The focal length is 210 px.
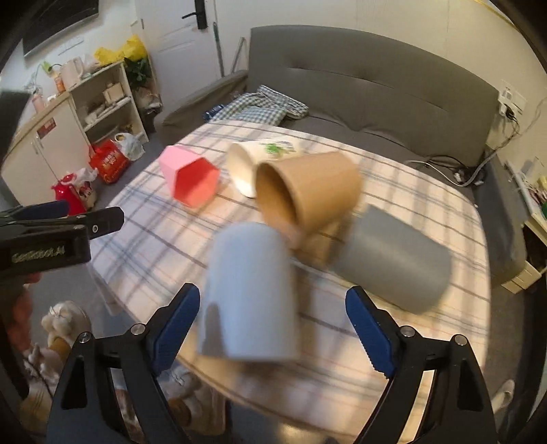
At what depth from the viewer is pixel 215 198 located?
27.2 cm

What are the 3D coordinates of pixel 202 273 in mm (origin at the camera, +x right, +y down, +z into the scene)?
(-74, 46, 206)

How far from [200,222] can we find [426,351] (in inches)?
9.83

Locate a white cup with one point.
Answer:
(253, 161)

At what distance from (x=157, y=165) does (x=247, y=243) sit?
0.960 ft

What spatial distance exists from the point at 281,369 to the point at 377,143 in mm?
832

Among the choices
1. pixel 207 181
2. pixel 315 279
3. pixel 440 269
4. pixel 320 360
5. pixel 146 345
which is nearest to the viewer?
pixel 146 345

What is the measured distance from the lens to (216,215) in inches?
9.95

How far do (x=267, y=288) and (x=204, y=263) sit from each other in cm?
10.7

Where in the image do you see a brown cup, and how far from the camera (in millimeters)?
(308, 198), 165 millimeters

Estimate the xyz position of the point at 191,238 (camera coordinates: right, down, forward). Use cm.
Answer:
(-9.5, 1.1, 23.4)

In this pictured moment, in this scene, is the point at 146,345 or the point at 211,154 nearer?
the point at 146,345

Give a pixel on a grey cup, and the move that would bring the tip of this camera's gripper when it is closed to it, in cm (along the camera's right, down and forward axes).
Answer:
(393, 266), offset (9.1, -0.8, 1.3)

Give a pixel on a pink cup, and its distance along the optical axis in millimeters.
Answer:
(188, 178), 233 millimeters

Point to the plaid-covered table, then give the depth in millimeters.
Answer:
[154, 246], 228 millimeters

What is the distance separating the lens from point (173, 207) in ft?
0.87

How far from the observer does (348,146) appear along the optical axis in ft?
1.11

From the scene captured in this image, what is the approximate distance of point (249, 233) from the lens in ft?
0.51

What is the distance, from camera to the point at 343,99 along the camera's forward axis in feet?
2.39

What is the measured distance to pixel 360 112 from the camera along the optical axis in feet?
2.39

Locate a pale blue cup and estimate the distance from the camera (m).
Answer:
(248, 294), 0.126 m

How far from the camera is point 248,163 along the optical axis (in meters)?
0.25

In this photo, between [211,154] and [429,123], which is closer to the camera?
[211,154]
